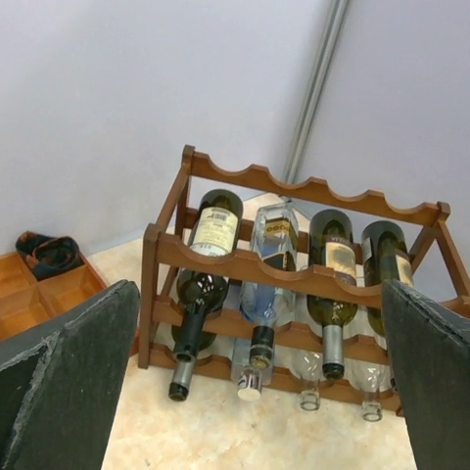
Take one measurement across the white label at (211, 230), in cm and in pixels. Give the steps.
Real size ≈ 5.9 cm
Edges: (197, 226), (234, 238)
Apparent size = √((234 − 197)² + (238 − 226)²) = 39 px
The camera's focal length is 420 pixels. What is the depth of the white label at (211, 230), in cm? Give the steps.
Depth = focal length × real size / apparent size = 420 × 5.9 / 39 = 63.5 cm
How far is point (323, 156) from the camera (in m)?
1.049
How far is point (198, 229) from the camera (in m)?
0.636
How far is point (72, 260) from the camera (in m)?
0.719
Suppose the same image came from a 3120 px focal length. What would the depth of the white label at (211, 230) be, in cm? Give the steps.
Depth = focal length × real size / apparent size = 3120 × 5.9 / 39 = 472.0 cm
